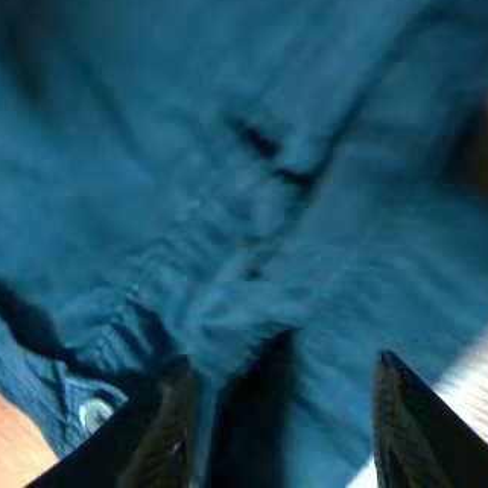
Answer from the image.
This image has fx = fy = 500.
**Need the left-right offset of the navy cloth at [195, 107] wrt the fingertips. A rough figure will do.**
left 34 millimeters

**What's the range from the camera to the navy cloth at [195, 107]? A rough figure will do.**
about 192 millimeters

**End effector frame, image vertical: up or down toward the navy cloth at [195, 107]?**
up

